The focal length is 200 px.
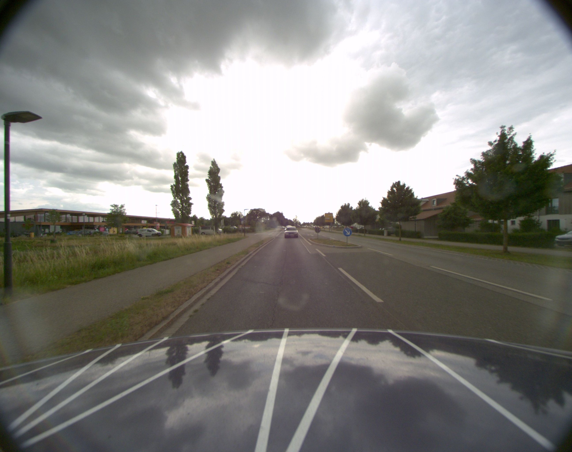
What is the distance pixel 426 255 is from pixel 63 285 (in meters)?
14.4

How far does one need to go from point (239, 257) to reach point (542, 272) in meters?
11.6

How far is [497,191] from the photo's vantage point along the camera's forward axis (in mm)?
11108

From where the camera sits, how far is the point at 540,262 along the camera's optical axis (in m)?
9.95

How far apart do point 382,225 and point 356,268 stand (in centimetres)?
4954

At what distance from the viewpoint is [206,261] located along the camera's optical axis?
9820mm

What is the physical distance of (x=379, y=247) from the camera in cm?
1448

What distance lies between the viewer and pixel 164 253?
11022 millimetres

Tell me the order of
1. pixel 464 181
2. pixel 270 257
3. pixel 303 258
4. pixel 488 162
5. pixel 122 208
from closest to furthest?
pixel 303 258, pixel 270 257, pixel 488 162, pixel 464 181, pixel 122 208

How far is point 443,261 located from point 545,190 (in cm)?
771

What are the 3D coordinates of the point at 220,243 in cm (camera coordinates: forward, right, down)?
(1850, -616, 144)

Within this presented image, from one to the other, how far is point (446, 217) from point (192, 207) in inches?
1761

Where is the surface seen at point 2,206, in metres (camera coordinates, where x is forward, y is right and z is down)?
(4.39, -6.22, -0.49)

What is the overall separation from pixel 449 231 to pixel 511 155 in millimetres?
15553

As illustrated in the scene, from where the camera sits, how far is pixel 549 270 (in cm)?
748

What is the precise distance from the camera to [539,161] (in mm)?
10978

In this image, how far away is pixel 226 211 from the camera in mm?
42243

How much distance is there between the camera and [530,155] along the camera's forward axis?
35.6 feet

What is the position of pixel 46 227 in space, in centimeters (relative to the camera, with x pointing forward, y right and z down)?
(6068, -7273, -24)

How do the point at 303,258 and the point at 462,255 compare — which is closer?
the point at 303,258

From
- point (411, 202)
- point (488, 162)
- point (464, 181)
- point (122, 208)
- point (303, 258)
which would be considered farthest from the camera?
point (122, 208)

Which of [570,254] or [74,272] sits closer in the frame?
[74,272]

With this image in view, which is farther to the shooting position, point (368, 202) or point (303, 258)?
point (368, 202)
